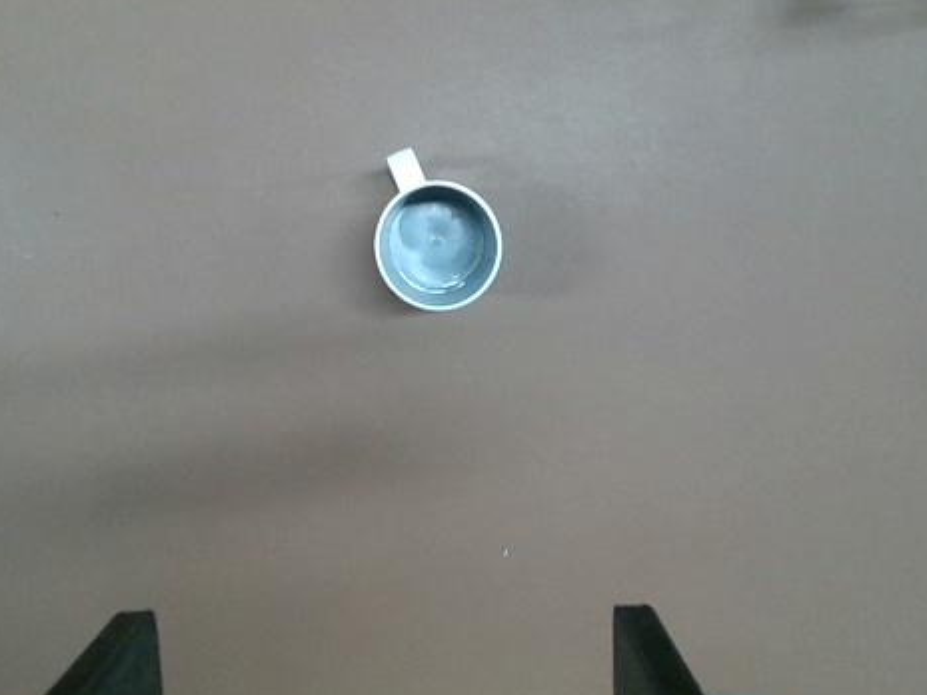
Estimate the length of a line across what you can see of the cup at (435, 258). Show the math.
Actual size ≈ 9.3 cm
Edge pixels: (427, 310), (449, 182)
Size in the image = √((449 - 427)² + (310 - 182)²) = 130 px
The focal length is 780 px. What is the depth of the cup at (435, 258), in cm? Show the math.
Distance from the camera = focal length · actual size / size in the image = 780 · 9.3 / 130 = 55.8 cm
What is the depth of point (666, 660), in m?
0.12
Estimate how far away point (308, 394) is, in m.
0.61
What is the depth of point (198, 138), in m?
0.57
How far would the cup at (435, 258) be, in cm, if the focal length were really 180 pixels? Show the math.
Distance from the camera = focal length · actual size / size in the image = 180 · 9.3 / 130 = 12.9 cm
